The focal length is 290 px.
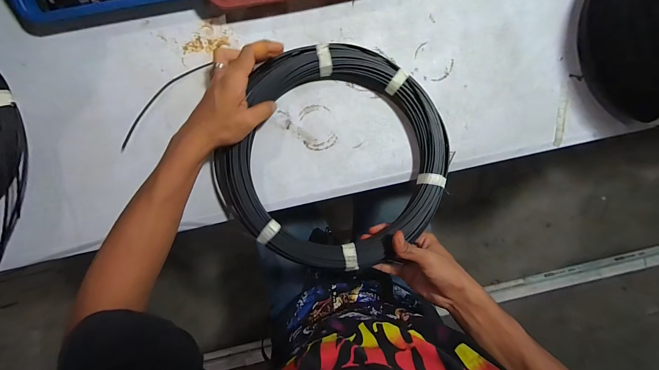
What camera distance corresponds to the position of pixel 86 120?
38.8 cm

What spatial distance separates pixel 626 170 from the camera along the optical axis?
1.208 metres

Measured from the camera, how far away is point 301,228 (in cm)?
63.2

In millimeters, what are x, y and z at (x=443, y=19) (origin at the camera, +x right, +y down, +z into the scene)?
(165, -242, 418)

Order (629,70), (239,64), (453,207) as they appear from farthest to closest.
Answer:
(453,207) → (629,70) → (239,64)

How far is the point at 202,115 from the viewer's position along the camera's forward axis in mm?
337

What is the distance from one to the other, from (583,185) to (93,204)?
1.567 metres

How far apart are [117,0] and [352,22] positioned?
1.031 feet

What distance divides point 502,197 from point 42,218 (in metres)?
1.343

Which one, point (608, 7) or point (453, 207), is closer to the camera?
point (608, 7)

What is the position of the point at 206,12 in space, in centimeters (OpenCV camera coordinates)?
(-16.9, -23.8, 39.6)

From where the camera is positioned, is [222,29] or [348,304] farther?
[348,304]

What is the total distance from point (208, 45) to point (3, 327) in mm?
1414

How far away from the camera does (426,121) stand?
389 millimetres

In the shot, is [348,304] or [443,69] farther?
[348,304]

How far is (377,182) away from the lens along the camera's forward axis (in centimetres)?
41.6

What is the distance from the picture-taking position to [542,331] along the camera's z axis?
3.827 ft

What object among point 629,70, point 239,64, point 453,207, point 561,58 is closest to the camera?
point 239,64

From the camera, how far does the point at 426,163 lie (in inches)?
15.50

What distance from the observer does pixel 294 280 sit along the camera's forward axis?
0.566 meters

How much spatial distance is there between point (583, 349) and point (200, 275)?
1.627 metres

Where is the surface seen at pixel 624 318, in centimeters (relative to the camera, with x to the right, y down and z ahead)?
(126.1, 57.3, 122.7)

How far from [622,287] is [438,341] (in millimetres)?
1385
